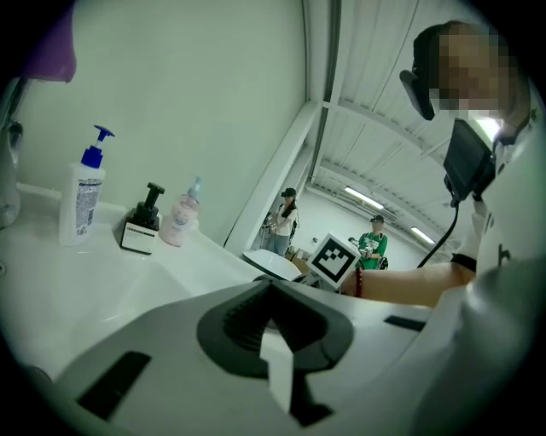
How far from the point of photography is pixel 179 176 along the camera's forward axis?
472 mm

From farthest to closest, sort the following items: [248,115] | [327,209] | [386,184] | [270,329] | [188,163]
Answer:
[327,209]
[386,184]
[248,115]
[188,163]
[270,329]

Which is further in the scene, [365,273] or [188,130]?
[188,130]

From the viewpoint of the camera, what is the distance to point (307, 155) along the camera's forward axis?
2203 mm

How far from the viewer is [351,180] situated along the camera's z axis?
2.690 meters

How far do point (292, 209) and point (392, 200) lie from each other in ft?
8.629

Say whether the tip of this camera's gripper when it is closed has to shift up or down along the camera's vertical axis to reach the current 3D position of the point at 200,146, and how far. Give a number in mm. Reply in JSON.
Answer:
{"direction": "up", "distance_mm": 369}

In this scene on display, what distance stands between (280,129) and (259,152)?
1.222ft

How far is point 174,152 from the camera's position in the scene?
0.394m

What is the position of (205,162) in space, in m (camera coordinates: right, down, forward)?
(-0.330, -0.272, 0.565)

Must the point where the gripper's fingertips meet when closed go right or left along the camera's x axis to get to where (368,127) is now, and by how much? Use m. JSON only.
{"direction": "right", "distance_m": 1.433}

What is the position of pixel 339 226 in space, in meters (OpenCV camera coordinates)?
(2.027, 0.293, 3.582)

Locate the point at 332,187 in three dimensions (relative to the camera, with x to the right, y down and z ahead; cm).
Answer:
(173.5, -85.3, 346.9)

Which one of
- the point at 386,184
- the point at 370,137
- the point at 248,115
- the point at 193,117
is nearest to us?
the point at 193,117

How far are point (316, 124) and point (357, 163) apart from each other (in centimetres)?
133.5

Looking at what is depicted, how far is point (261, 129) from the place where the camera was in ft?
2.753

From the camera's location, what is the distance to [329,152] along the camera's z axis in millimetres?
2460

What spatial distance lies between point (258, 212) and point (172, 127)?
944 mm

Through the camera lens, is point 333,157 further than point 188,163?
Yes

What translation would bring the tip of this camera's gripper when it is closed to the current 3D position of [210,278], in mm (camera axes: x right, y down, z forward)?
(-142, 80, 139)

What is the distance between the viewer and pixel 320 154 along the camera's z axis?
2.416m

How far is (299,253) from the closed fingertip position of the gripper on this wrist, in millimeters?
2799

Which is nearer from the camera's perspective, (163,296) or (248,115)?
(163,296)

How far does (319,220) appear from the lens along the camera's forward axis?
3675mm

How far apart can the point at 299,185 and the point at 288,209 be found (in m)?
1.242

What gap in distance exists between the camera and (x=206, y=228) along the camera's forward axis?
835 mm

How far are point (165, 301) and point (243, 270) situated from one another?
0.709 ft
